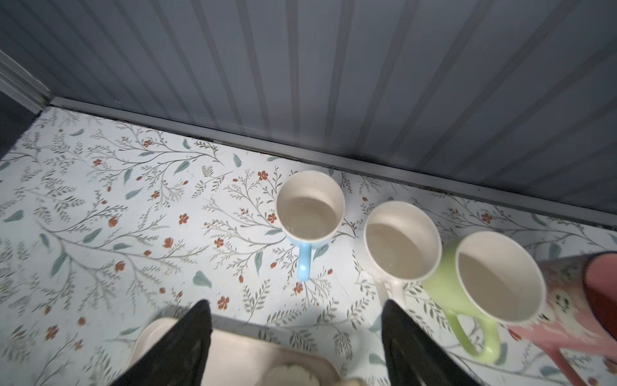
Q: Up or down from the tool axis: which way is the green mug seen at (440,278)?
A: Down
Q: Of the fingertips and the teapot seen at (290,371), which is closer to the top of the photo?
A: The fingertips
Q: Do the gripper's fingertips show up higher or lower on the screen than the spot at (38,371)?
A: Higher
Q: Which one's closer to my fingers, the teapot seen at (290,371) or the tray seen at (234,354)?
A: The teapot
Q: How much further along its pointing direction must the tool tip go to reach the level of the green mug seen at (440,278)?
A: 119 mm
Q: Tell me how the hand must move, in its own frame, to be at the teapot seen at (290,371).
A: Left 10 mm, then down 182 mm, then forward 65 mm
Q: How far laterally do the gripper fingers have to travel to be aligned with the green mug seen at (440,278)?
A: Right 161 mm
